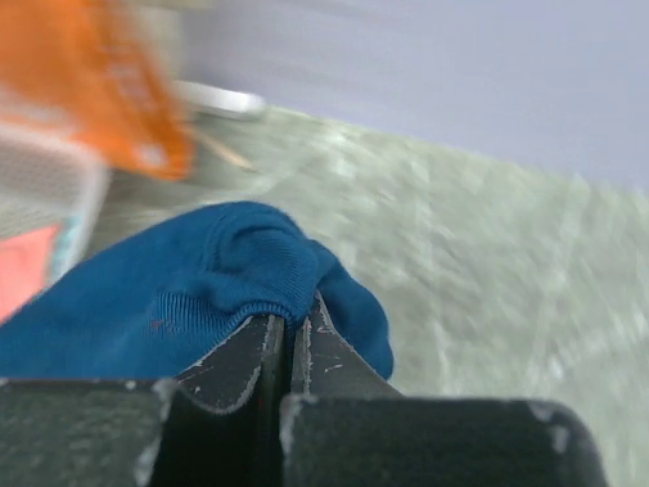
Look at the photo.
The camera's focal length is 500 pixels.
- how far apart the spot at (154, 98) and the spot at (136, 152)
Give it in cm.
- approximately 6.1 cm
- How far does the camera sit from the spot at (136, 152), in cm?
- approximately 45.6 cm
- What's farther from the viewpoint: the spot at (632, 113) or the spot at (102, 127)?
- the spot at (632, 113)
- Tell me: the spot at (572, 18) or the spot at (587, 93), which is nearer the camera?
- the spot at (572, 18)
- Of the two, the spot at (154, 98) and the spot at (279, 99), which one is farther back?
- the spot at (279, 99)
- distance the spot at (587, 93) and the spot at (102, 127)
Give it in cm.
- approximately 50.8 cm
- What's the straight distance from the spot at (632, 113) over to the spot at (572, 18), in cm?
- approximately 16.7 cm
